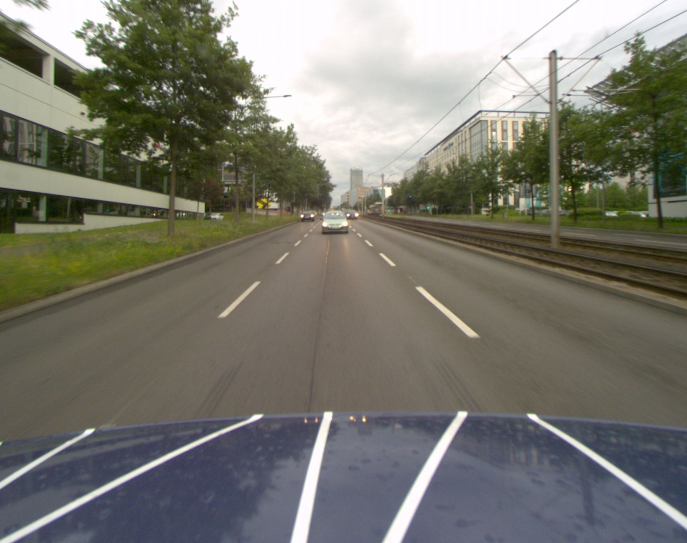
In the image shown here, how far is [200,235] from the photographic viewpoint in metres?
20.3

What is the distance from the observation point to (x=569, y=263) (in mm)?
12141

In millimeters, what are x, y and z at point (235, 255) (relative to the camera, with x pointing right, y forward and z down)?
(-4257, 15397, -693)

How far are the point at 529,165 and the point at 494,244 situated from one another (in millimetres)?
26350

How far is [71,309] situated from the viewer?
7.22 meters

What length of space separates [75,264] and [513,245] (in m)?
15.3

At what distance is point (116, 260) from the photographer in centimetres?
1112

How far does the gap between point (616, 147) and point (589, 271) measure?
2084 centimetres

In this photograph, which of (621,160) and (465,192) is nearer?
(621,160)

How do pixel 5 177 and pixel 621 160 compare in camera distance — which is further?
pixel 621 160

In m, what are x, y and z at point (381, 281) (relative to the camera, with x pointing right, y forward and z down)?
(0.84, 9.31, 0.18)

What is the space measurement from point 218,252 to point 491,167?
52.5 m

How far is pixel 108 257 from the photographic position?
472 inches

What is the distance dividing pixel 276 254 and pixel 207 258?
2547 millimetres

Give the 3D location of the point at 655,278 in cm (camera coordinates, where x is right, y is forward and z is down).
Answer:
(691, 922, 9)

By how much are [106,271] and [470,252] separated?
10.8m

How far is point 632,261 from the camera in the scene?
12123 millimetres

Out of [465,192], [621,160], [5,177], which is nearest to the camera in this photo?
[5,177]

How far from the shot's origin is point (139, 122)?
43.5 feet

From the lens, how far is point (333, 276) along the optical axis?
391 inches

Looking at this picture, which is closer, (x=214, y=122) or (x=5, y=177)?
(x=214, y=122)

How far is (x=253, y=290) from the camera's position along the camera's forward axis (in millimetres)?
8587

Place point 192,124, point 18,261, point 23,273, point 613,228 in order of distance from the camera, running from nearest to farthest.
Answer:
1. point 23,273
2. point 18,261
3. point 192,124
4. point 613,228
